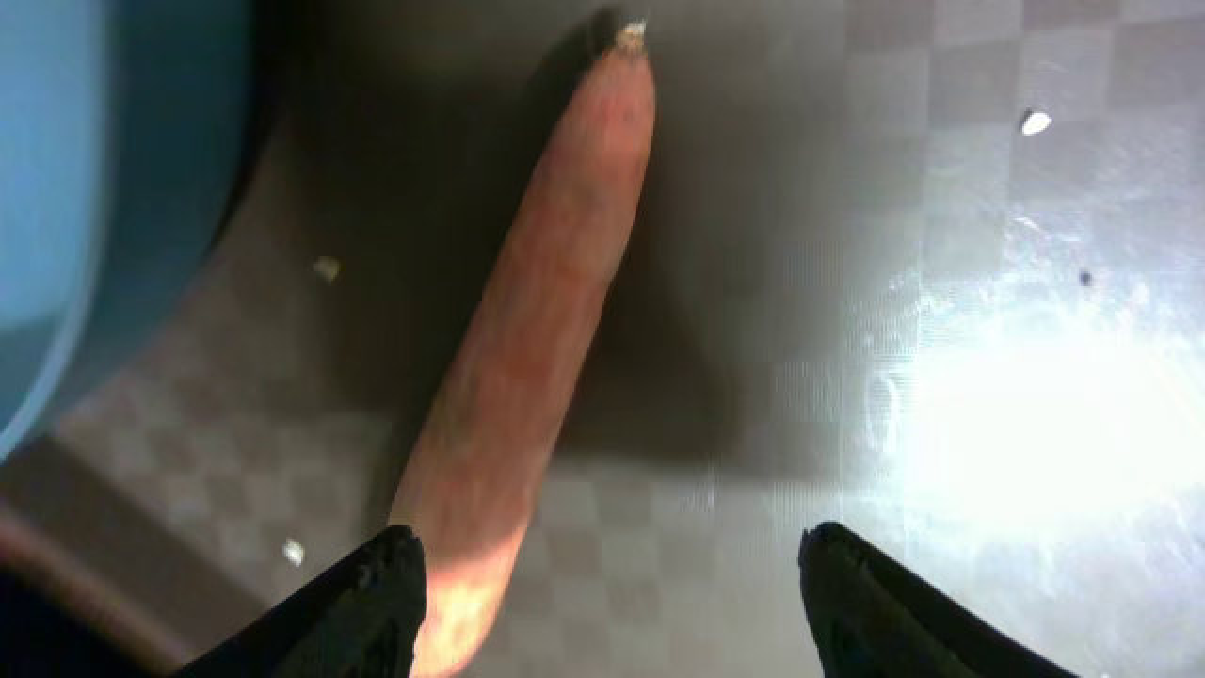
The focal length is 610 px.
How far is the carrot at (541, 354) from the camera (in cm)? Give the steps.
Actual size ≈ 2.2 cm
Opposite edges: (470, 329), (580, 368)
Size in the image = √((580 − 470)² + (368 − 329)²) = 117 px
Distance = focal length × actual size / size in the image = 610 × 2.2 / 117 = 11.5 cm
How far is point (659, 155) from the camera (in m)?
0.107
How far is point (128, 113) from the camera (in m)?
0.078
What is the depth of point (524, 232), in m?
0.108
